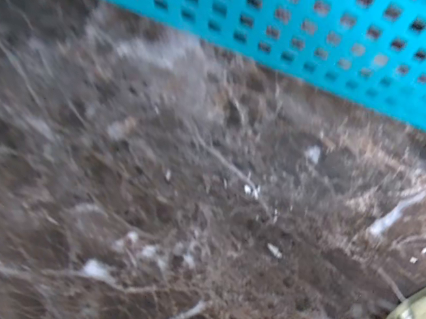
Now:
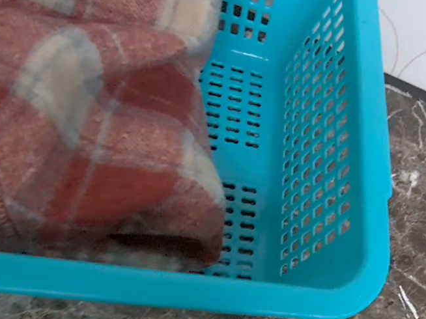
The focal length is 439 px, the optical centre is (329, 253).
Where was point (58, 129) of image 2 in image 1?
out of view
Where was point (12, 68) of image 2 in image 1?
out of view
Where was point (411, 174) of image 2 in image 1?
out of view
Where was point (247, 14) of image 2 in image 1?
out of view
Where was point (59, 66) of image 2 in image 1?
out of view
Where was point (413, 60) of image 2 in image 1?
out of view
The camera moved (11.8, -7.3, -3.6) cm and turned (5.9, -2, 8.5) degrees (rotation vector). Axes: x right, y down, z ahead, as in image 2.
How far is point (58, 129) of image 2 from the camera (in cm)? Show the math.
Same point in image 1: out of view, so can't triangulate
Estimated depth ≈ 20.1 cm
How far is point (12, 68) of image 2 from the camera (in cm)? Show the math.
Same point in image 1: out of view, so can't triangulate
Estimated depth ≈ 19.2 cm
